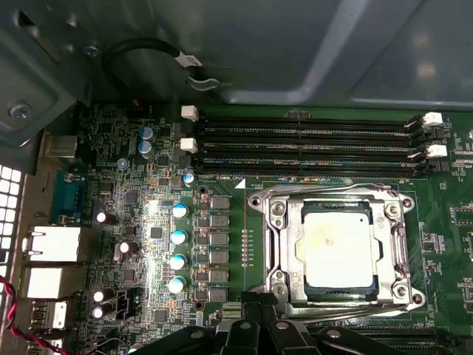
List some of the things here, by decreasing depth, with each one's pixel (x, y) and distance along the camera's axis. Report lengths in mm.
- black memory slot: [398, 126], 187 mm
- black memory slot: [332, 136], 185 mm
- black memory slot: [228, 139], 183 mm
- black memory slot: [214, 153], 180 mm
- black memory slot: [208, 151], 180 mm
- blue-topped capacitor: [145, 133], 176 mm
- black memory slot: [205, 168], 176 mm
- blue-topped capacitor: [146, 149], 174 mm
- green motherboard: [191, 250], 171 mm
- blue-topped capacitor: [189, 180], 171 mm
- blue-topped capacitor: [179, 211], 167 mm
- blue-topped capacitor: [177, 237], 164 mm
- blue-topped capacitor: [177, 262], 162 mm
- blue-topped capacitor: [177, 285], 160 mm
- black cable: [118, 49], 133 mm

